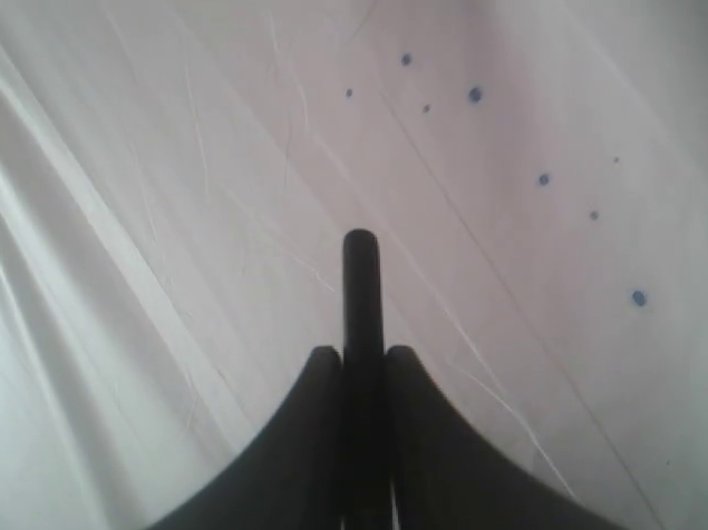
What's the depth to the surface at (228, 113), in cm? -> 56.4 centimetres.
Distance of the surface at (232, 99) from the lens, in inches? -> 21.9 inches.
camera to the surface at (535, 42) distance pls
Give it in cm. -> 38.0 centimetres.
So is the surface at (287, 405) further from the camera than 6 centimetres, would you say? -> Yes.
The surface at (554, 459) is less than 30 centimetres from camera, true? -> No.
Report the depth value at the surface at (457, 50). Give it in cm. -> 41.2 centimetres.
